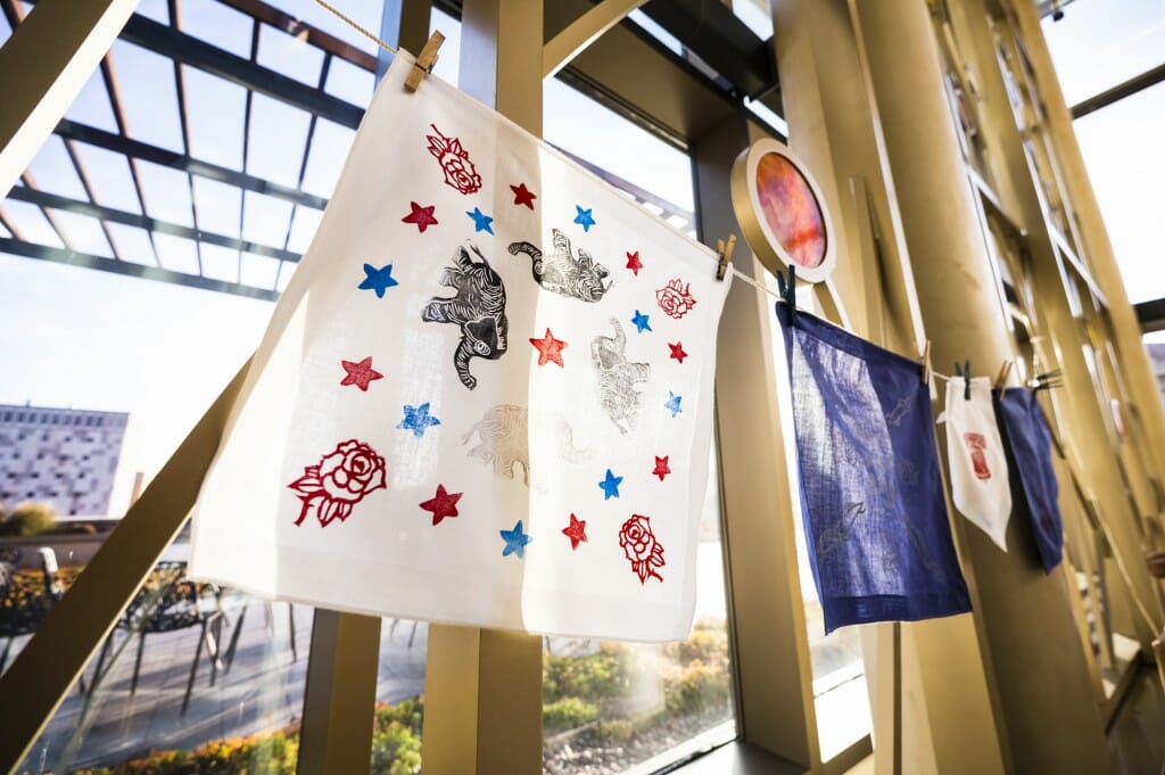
How far is the dark blue cloth at pixel x=868, y=480 from where the picture was taken? In mm, please.
~900 millimeters
Estimate, in the real 3D scene, the distance from the dark blue cloth at pixel x=868, y=480 to the white hanging cloth at pixel x=976, y=458. In mm, please.
~416 millimeters
I need the length of the white hanging cloth at pixel x=976, y=458. In mm, please.
~354 millimeters
length the dark blue cloth at pixel x=868, y=480 please
In mm, please.
~480 millimeters
